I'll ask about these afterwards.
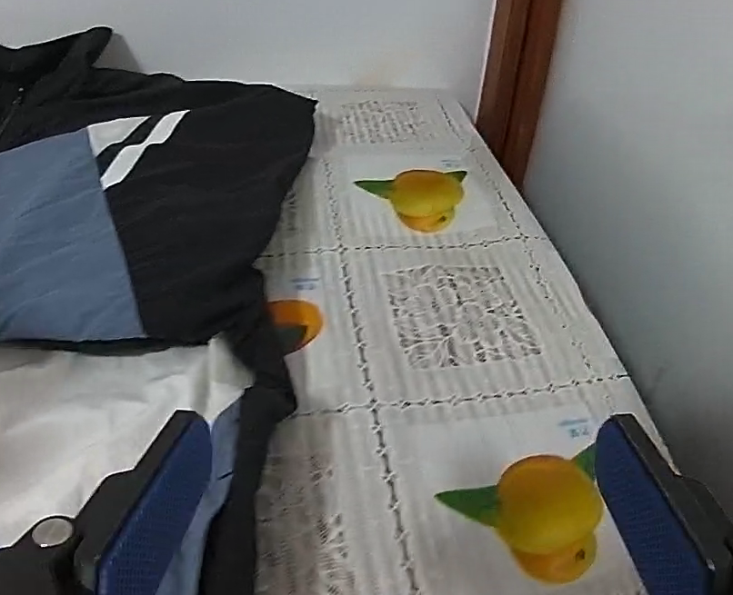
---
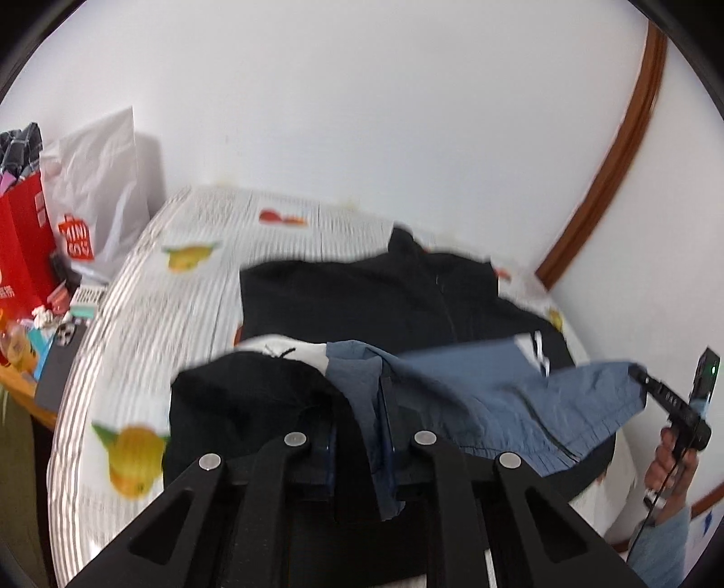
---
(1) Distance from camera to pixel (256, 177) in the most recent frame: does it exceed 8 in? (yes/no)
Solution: Yes
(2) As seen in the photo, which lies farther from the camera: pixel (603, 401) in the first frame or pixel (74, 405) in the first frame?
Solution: The farther one is pixel (603, 401) in the first frame.
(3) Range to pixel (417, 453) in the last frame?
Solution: Looks like 2.9 in.
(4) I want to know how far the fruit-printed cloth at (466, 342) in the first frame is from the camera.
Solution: 11.9 in or so.
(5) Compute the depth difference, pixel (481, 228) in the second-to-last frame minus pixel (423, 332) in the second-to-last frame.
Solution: The gap is 2.9 in.
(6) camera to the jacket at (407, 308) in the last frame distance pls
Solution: Estimated at 14.0 in.
